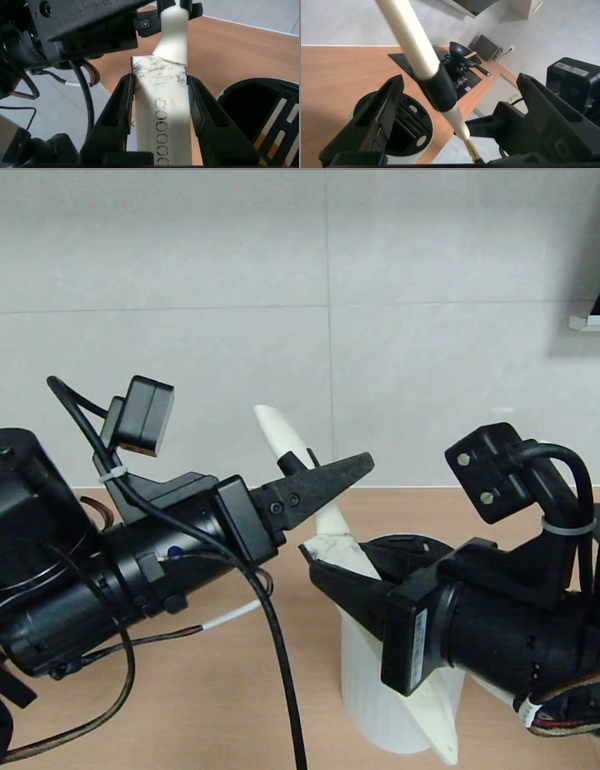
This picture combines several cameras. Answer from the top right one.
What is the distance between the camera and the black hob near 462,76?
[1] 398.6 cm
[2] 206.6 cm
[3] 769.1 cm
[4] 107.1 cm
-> [4]
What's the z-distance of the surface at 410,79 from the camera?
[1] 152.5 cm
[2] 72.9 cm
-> [2]
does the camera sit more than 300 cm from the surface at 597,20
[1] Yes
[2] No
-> [2]
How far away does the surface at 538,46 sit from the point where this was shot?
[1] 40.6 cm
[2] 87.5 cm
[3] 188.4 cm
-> [3]
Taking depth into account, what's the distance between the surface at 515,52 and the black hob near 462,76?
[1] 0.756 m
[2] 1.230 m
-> [2]
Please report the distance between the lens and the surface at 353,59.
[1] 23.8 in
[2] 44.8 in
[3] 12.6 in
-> [1]
